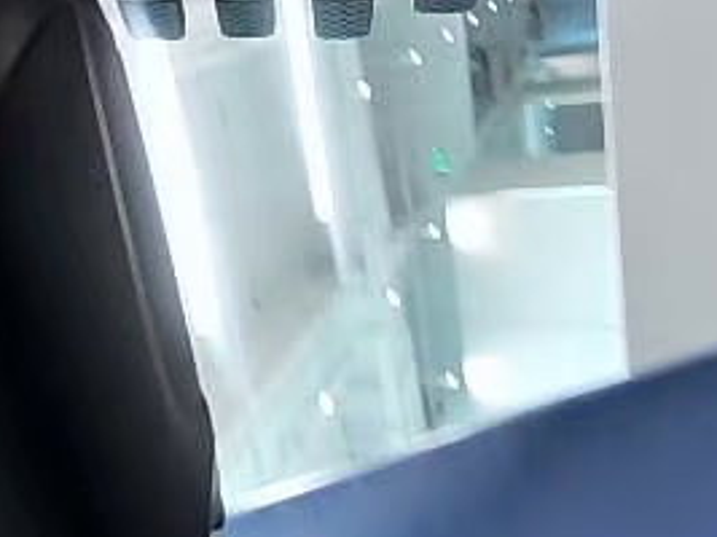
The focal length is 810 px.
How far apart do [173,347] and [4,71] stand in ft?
0.12

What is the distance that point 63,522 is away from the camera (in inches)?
2.34

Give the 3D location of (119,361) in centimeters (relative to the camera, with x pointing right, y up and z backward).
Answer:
(-1.8, -0.7, -6.3)

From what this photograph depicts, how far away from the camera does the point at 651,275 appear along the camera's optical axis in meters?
1.24

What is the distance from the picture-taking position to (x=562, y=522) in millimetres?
201

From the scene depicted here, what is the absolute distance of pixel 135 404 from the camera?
6.5cm

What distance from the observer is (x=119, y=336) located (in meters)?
0.06

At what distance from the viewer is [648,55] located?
1.12m

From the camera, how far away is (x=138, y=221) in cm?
7.0

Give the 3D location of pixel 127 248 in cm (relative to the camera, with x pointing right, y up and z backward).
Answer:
(-1.9, 0.2, -6.6)

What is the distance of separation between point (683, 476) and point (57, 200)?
184 millimetres

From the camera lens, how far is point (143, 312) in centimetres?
6.8

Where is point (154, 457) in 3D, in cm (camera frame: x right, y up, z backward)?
(-1.7, -1.6, -6.9)

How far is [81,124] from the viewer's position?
0.193ft
